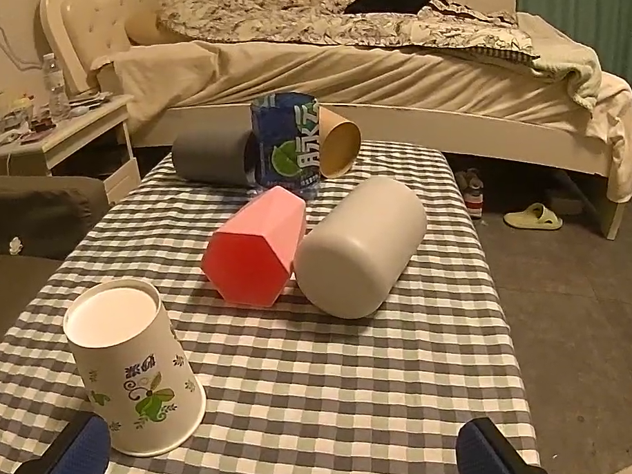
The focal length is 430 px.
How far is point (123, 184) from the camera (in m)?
1.323
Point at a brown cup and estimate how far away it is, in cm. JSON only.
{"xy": [341, 142], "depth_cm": 46.9}
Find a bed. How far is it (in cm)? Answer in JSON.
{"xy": [355, 59], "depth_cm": 114.3}
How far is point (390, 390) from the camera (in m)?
0.249
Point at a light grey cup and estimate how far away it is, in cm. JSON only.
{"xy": [358, 246], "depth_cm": 26.1}
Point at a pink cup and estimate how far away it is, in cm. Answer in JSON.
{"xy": [255, 249], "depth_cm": 28.6}
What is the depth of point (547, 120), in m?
1.096
